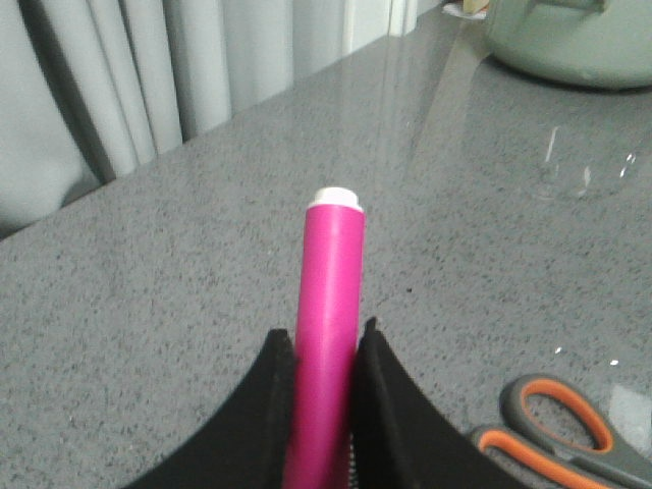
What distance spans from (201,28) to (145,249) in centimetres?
22.4

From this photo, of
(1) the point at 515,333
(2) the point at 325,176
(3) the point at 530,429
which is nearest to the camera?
(3) the point at 530,429

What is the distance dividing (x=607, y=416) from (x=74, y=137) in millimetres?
415

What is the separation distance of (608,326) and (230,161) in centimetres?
31.2

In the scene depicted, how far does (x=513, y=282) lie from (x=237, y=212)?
0.666 ft

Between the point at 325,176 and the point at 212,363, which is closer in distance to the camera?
the point at 212,363

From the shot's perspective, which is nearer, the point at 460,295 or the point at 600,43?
the point at 460,295

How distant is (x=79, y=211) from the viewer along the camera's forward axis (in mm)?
375

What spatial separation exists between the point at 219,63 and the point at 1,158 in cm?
20.7

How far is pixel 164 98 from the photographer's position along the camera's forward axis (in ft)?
1.48

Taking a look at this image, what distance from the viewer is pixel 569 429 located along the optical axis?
0.806 feet

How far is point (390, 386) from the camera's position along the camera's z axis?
0.286ft

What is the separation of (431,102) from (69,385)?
1.471 ft

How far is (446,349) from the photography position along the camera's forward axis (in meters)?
0.28

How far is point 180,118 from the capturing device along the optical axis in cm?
49.9

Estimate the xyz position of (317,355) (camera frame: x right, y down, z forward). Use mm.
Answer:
(-2, 28, 108)

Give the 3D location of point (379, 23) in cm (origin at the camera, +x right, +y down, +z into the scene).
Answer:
(7.5, -28.3, 71.3)

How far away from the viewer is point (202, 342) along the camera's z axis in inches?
11.12

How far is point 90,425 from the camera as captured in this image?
0.789 feet

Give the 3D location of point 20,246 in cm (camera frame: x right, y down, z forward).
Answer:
(-20.6, 1.5, 34.2)

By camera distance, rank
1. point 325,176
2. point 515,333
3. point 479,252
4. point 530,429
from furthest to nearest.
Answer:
point 325,176 → point 479,252 → point 515,333 → point 530,429

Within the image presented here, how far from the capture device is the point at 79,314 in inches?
11.61

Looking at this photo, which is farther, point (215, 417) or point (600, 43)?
point (600, 43)
